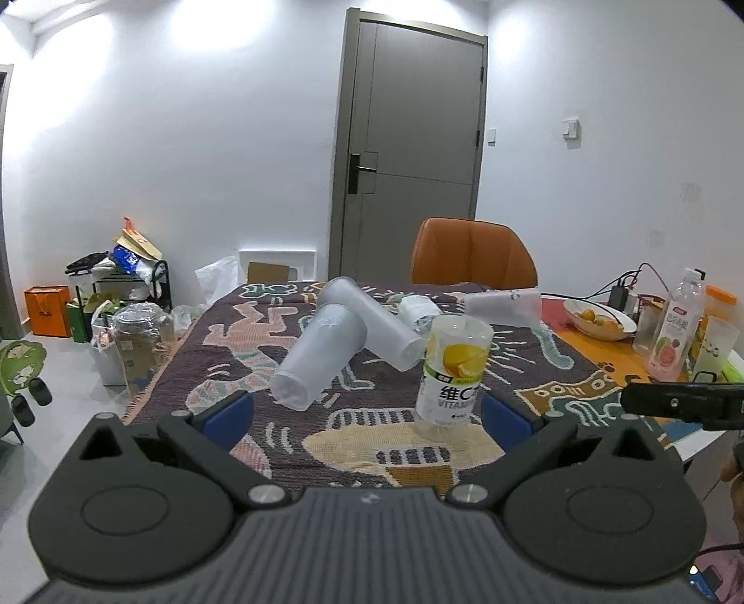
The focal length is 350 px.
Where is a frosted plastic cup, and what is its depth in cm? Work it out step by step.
Position in the image: (334, 336)
Edge pixels: (295, 342), (340, 373)
Size in the image = √((340 - 295)² + (373 - 342)²) = 55 px
Actual size ≈ 6.8 cm
Distance = focal length × actual size / size in the image = 350 × 6.8 / 55 = 43.3 cm
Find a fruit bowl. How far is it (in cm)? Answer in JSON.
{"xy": [574, 307], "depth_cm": 75.5}
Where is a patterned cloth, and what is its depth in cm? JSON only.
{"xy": [357, 437], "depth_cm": 34.8}
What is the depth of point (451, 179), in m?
1.935
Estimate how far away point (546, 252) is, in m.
1.368
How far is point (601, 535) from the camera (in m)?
0.039
